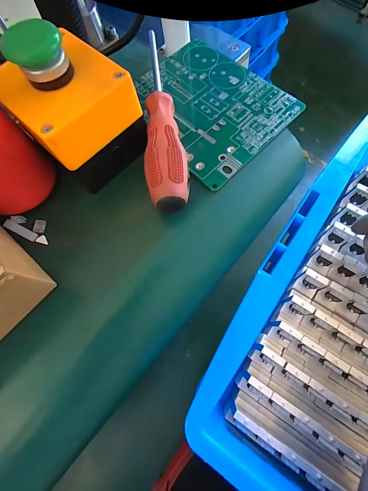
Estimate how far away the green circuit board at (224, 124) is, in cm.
23.2
